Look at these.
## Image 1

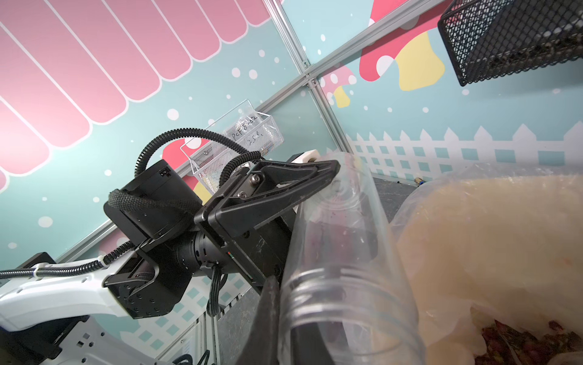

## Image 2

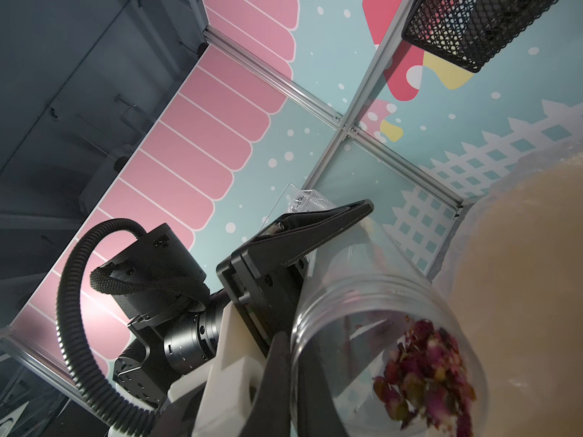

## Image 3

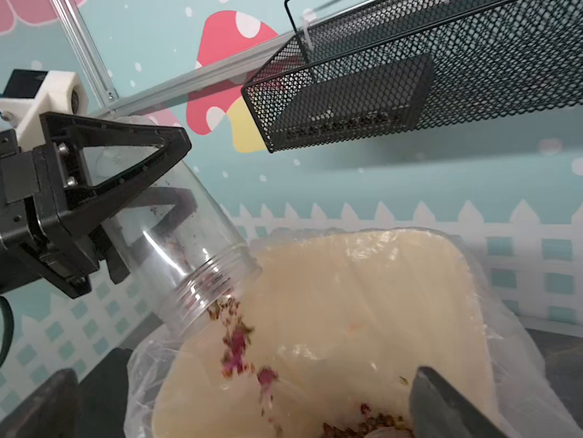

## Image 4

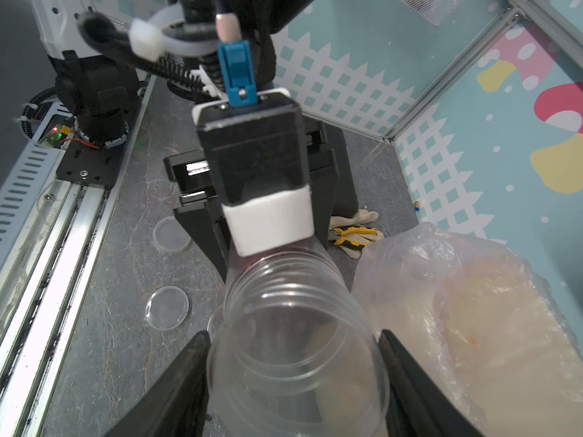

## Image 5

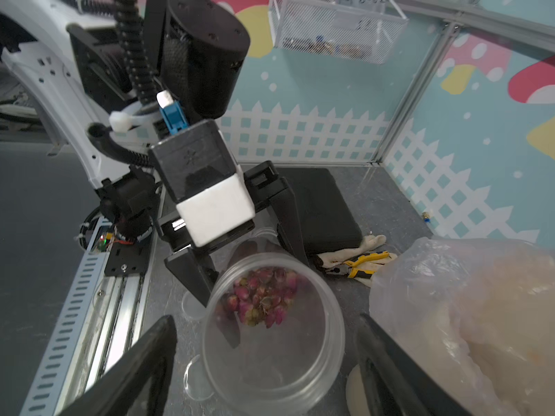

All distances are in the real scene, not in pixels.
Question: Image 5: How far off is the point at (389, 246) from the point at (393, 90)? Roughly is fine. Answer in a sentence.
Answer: In the real scene, the point at (393, 90) and the point at (389, 246) are separated by 46 centimetres, point to point.

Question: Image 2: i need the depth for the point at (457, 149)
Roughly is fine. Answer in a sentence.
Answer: The distance between the lens and the point at (457, 149) is 60 centimetres.

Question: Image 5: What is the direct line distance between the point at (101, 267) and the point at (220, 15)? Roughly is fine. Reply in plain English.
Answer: Straight-line distance, the point at (101, 267) to the point at (220, 15): 46 centimetres.

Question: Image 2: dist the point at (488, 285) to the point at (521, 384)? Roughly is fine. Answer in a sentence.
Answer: Taking depth into account, the point at (488, 285) and the point at (521, 384) are 6 centimetres apart.

